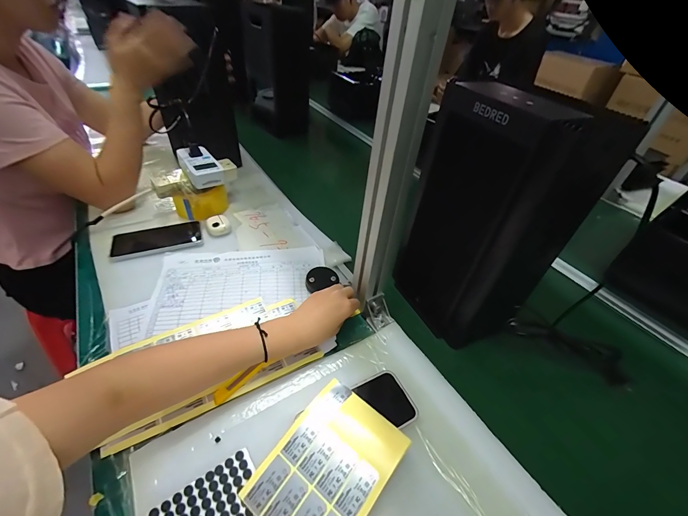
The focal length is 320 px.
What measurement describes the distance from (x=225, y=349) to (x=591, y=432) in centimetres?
59.6

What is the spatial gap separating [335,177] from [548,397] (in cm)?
121.1

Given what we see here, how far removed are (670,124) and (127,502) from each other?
2851mm

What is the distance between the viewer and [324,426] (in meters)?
0.38

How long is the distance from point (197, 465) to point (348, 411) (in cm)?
18.2

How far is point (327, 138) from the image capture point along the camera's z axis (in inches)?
51.69

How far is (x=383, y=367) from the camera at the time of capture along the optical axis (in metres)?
0.46

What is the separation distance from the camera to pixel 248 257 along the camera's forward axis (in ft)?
1.98

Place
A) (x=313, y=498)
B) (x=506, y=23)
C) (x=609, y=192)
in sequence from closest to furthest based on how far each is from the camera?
(x=313, y=498)
(x=609, y=192)
(x=506, y=23)

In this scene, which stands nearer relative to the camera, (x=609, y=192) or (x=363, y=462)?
(x=363, y=462)

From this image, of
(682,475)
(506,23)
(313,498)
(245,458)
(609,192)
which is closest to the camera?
(313,498)

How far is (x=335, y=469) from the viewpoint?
348mm

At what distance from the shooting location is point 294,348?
1.398 ft

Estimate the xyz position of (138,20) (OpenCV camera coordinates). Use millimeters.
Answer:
(-375, -434, 577)

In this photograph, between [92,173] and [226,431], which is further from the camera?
[92,173]

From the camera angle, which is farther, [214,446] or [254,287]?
[254,287]

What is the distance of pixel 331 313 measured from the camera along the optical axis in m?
0.45

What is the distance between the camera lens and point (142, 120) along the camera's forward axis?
0.66 meters

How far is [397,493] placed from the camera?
35.3 centimetres

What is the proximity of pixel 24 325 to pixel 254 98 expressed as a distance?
1.39 metres

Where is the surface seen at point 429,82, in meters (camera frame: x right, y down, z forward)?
(0.086, -0.177, 0.318)

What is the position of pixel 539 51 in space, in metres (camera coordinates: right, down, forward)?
(0.853, -0.897, 1.374)

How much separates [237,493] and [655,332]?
0.69 metres
